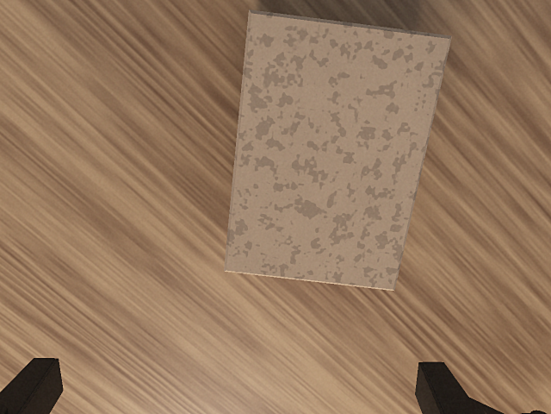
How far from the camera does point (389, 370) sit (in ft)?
0.678

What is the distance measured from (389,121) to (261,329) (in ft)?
0.338

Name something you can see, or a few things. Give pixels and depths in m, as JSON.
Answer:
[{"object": "box", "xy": [330, 147], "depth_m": 0.138}]

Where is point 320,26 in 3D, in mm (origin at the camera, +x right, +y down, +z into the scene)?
(11, -45, 128)

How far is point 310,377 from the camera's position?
20.8 centimetres

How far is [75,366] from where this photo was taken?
0.208 metres

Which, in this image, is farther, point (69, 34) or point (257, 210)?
point (69, 34)

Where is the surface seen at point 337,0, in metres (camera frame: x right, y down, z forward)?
(0.020, -0.065, 0.160)

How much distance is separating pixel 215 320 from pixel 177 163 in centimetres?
6.4

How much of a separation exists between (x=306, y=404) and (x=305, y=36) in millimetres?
150

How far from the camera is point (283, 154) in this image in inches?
5.46

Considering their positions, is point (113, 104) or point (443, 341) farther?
point (443, 341)

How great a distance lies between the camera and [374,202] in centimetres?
14.3

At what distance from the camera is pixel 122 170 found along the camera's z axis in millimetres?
180

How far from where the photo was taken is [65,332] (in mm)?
202

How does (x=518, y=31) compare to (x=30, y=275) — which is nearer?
(x=518, y=31)

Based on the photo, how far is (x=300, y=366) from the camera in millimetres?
207
